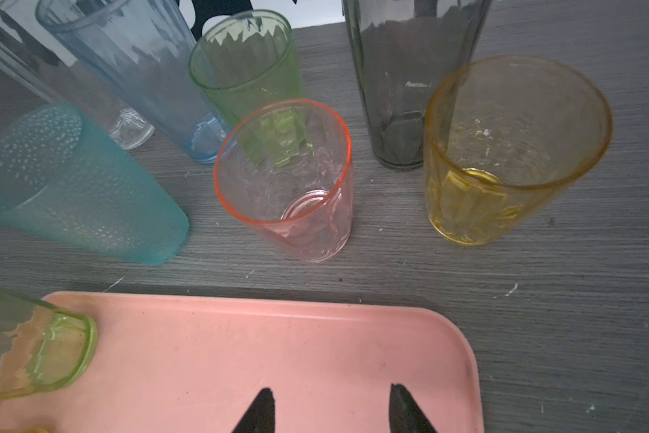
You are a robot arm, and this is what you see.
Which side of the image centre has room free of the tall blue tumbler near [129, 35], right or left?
Right.
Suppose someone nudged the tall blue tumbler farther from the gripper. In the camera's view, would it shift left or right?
Left.
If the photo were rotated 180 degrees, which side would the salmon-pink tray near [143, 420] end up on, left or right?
Right.
